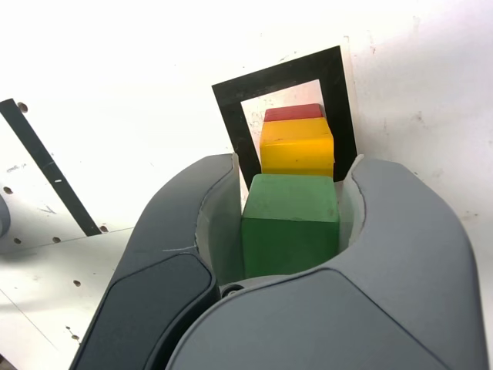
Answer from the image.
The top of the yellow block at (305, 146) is 82 mm above the table.
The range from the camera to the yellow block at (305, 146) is 163 mm.
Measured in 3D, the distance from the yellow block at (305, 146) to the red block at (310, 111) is 64 mm.
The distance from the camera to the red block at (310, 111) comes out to 217 mm.
